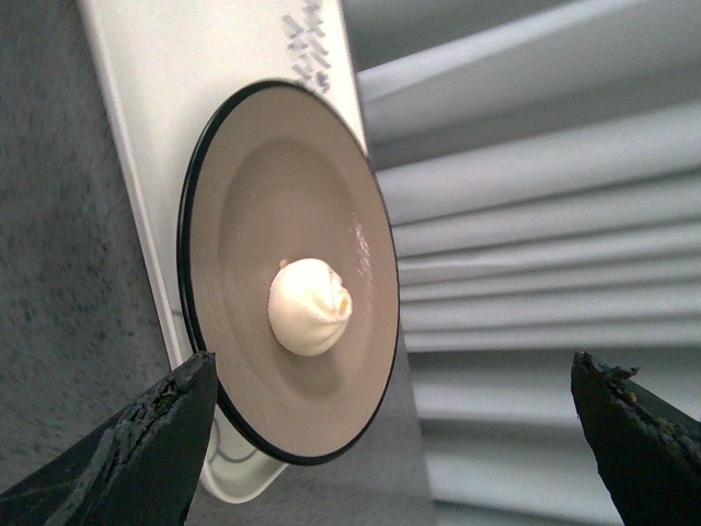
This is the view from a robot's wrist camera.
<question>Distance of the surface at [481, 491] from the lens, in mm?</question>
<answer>508 mm</answer>
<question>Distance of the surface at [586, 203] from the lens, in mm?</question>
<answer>385 mm</answer>
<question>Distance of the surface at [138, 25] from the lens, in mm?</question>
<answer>232 mm</answer>
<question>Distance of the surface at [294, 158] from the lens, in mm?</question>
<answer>286 mm</answer>
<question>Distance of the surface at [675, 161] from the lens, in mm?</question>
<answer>348 mm</answer>
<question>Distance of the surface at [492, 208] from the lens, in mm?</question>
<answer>433 mm</answer>
